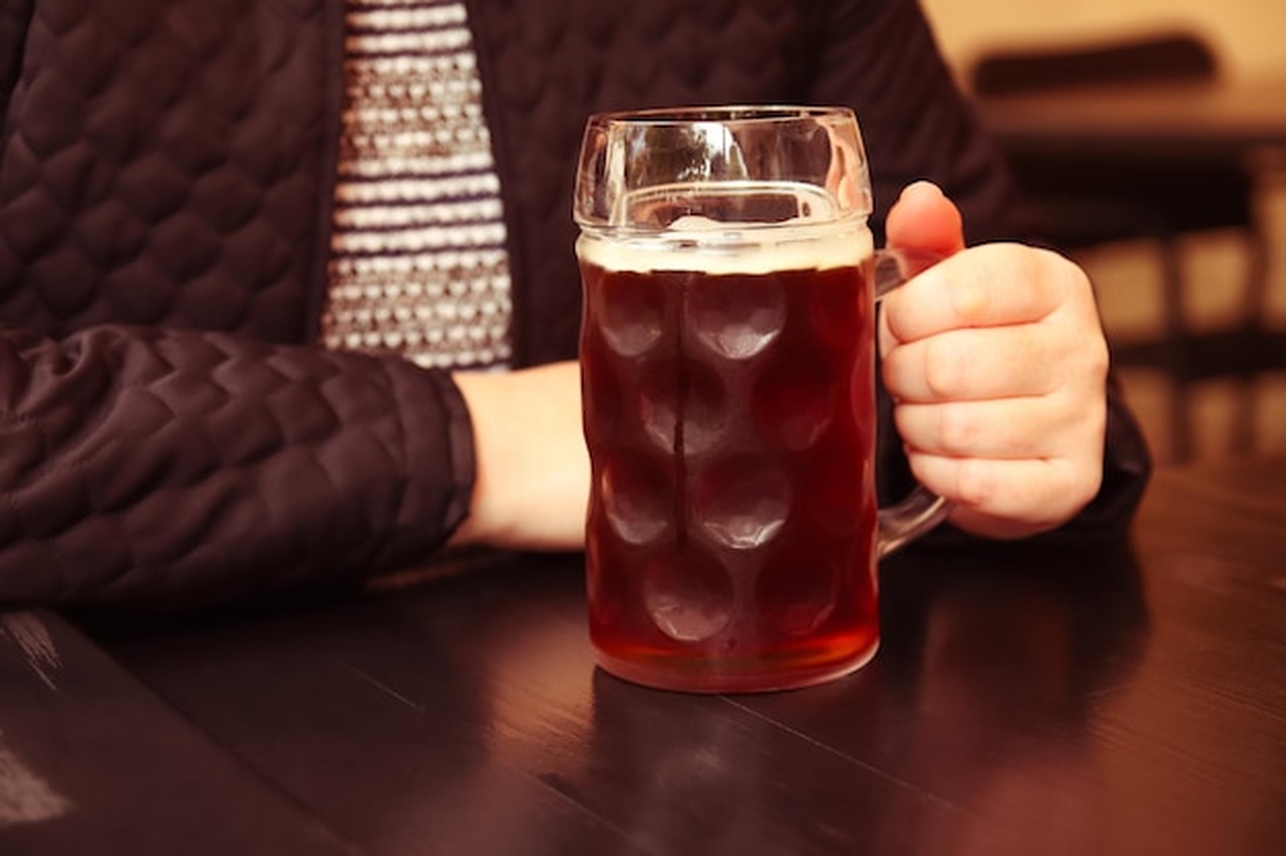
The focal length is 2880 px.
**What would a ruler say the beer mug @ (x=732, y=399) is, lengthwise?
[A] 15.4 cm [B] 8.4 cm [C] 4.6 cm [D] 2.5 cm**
A

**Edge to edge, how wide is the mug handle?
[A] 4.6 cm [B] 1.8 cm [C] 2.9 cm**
B

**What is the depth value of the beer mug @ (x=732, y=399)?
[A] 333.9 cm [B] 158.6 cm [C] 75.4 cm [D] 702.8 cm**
C

